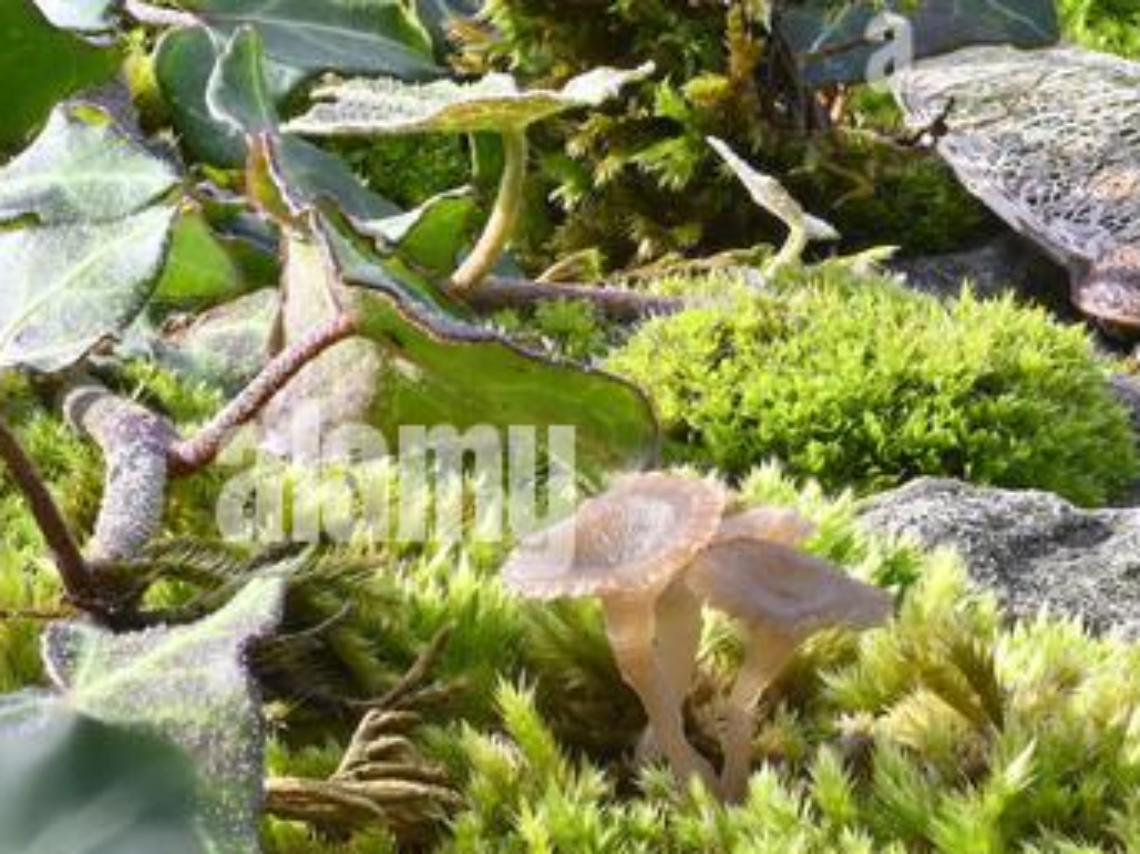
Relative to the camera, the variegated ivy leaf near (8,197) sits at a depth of 360 millimetres.
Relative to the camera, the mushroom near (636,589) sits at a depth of 296 millimetres.
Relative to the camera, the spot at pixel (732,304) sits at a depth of 471 millimetres.
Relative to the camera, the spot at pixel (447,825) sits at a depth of 312 millimetres.
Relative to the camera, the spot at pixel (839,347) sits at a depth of 459 millimetres.
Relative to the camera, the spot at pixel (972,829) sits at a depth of 297 millimetres.
